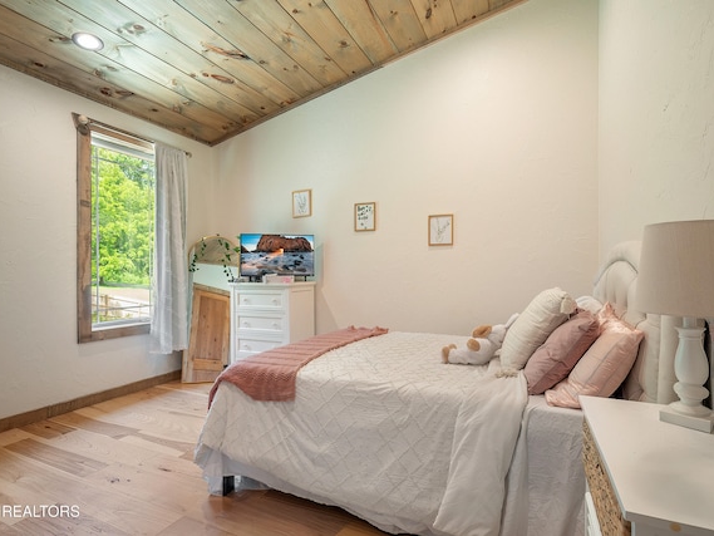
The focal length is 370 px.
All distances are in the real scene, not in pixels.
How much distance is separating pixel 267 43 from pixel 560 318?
271cm

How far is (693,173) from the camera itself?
1138 mm

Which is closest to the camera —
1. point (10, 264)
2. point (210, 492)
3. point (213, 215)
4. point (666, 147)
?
point (666, 147)

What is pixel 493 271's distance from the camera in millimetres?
2908

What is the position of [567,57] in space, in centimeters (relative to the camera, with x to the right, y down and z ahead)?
(153, -153, 267)

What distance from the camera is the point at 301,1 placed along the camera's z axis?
2.45 m

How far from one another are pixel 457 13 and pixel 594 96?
120 cm

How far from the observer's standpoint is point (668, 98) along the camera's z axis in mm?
1338

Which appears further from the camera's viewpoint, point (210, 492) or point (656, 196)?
point (210, 492)

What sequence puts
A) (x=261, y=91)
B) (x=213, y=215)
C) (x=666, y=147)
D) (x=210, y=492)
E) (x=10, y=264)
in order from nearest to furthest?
1. (x=666, y=147)
2. (x=210, y=492)
3. (x=10, y=264)
4. (x=261, y=91)
5. (x=213, y=215)

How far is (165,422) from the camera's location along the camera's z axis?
274 cm

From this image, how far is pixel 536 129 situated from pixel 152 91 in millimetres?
3073

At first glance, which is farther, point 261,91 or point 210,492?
point 261,91

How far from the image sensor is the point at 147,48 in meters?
2.63

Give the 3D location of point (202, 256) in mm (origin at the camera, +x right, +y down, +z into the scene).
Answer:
(-1633, -119, 4018)

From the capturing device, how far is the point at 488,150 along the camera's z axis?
2922 mm

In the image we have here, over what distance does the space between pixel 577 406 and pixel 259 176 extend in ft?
11.6

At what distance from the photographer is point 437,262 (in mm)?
3112

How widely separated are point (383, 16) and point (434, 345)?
7.86 feet

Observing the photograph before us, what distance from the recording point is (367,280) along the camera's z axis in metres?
3.42

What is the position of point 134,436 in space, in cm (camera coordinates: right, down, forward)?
(-147, 112, 253)

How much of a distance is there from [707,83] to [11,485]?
3.37 m
